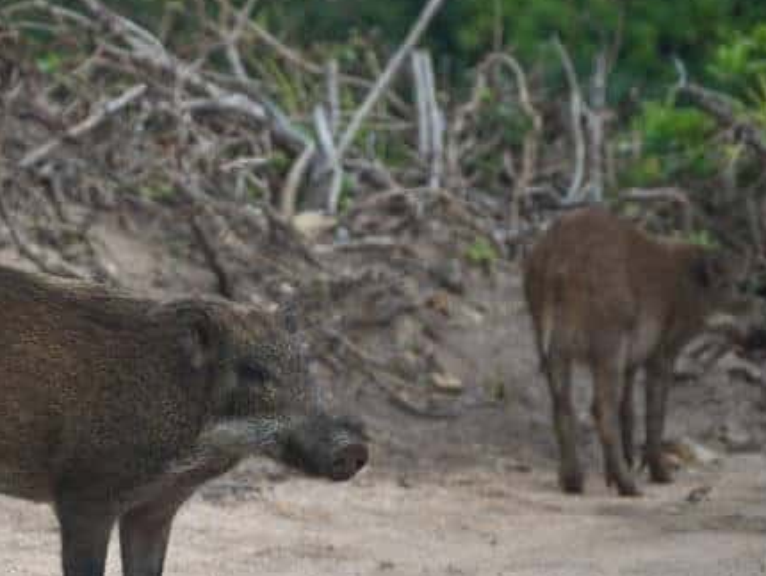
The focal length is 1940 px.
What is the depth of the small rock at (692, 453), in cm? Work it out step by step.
Edge pixels: (665, 453), (719, 454)
Real size ≈ 31.5 cm
Size in the image = √((719 - 665)² + (454 - 453)²) = 54 px
Depth = focal length · real size / size in the image = 1940 · 31.5 / 54 = 1131.7 cm
